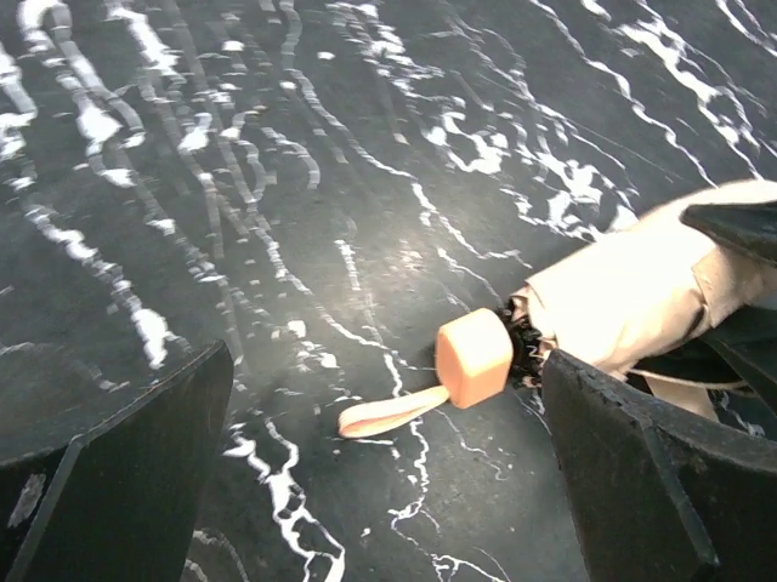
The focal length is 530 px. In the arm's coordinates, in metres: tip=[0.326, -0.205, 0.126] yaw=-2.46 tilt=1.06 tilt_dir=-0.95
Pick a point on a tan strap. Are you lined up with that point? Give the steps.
Tan strap: pixel (368, 418)
Spot straight below the gripper: (358, 372)
Offset right in the image ~ 0.004 m
Offset up in the image ~ -0.021 m
Image right, in the arm's axes = (cos(yaw), sin(yaw)) = (cos(-2.46), sin(-2.46)) = (-0.777, -0.630)
Image up, in the arm's axes = (-sin(yaw), cos(yaw)) = (0.630, -0.777)
Move = offset right * image right + offset up * image up = 0.004 * (-0.777, -0.630) + (-0.021) * (0.630, -0.777) = (-0.016, 0.014) m
Goal = tip + move = (0.326, -0.205) + (-0.016, 0.014) = (0.310, -0.191) m
Length of the move = sqrt((-0.016)**2 + 0.014**2) = 0.021 m
Lined up (within 0.02 m)? 0.021 >= 0.02, so no
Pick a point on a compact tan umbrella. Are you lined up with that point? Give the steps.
Compact tan umbrella: pixel (651, 285)
Spot straight below the gripper: (358, 372)
Offset right in the image ~ 0.119 m
Offset up in the image ~ 0.035 m
Image right, in the arm's axes = (cos(yaw), sin(yaw)) = (cos(-2.46), sin(-2.46)) = (-0.777, -0.630)
Image up, in the arm's axes = (-sin(yaw), cos(yaw)) = (0.630, -0.777)
Move = offset right * image right + offset up * image up = 0.119 * (-0.777, -0.630) + 0.035 * (0.630, -0.777) = (-0.070, -0.102) m
Goal = tip + move = (0.326, -0.205) + (-0.070, -0.102) = (0.256, -0.307) m
Length of the move = sqrt((-0.070)**2 + (-0.102)**2) = 0.124 m
Lined up (within 0.02 m)? 0.124 >= 0.02, so no
